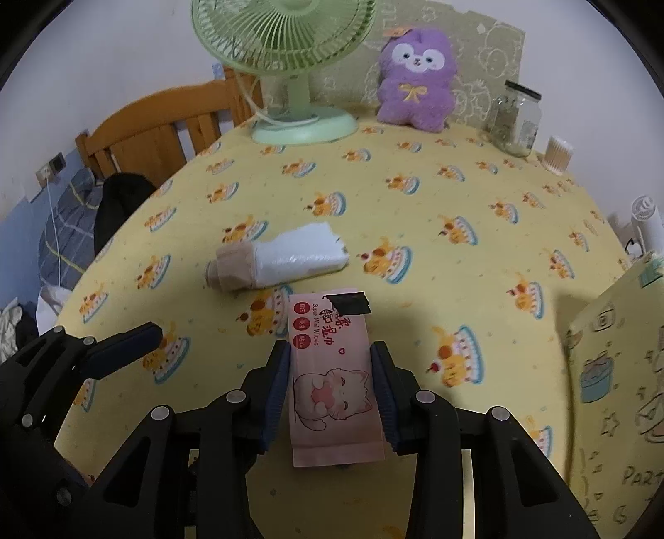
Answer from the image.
The yellow tablecloth at (436, 207) lies at a distance from the wooden chair at (154, 133) of about eighty-one centimetres.
Of the yellow tablecloth at (436, 207) and the pink wet wipes pack at (332, 382), the one farther from the camera is the yellow tablecloth.
In this image, the depth of the wooden chair at (154, 133) is roughly fifty-four centimetres.
When the white tissue packet at (299, 257) and the purple plush toy at (417, 79) are compared by camera distance, the farther is the purple plush toy.
